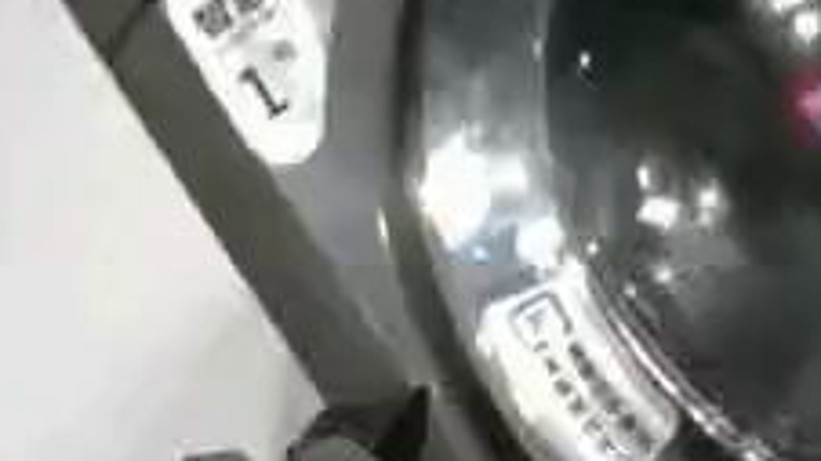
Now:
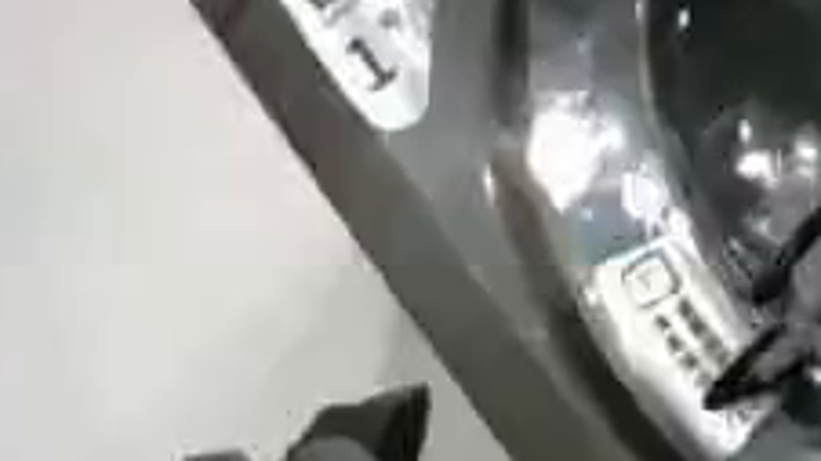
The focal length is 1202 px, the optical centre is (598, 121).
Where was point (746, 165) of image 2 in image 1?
[645, 211]
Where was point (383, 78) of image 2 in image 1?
[275, 109]
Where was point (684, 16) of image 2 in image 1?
[586, 58]
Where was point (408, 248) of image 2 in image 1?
[296, 287]
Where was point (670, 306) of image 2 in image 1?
[559, 350]
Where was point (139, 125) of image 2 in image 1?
[33, 149]
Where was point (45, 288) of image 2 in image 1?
out of view
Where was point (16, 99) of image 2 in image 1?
out of view
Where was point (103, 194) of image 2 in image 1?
out of view
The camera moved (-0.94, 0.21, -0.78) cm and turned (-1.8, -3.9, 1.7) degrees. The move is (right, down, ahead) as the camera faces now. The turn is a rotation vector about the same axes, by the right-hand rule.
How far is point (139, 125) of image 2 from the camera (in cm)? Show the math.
Match in image 1: (33, 149)
Lens distortion: small
Without the rotation = (33, 149) rotated by (1.8, 3.9, -1.7) degrees = (131, 126)
Parallax in x = 131 - 139 = -8 px, too small to triangulate
Depth by eye: about 149.9 cm
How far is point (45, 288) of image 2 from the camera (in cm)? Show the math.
Match in image 1: out of view, so can't triangulate
Depth by eye: about 144.2 cm
